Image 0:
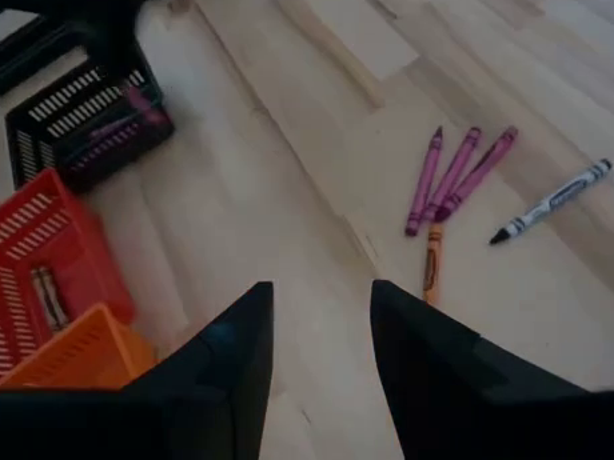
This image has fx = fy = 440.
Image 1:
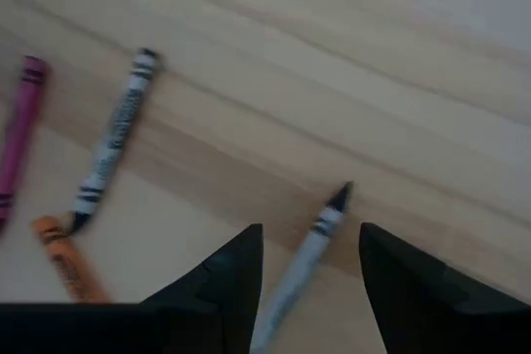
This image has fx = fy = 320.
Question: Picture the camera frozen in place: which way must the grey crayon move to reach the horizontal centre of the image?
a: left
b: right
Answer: b: right

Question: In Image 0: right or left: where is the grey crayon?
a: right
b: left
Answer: a: right

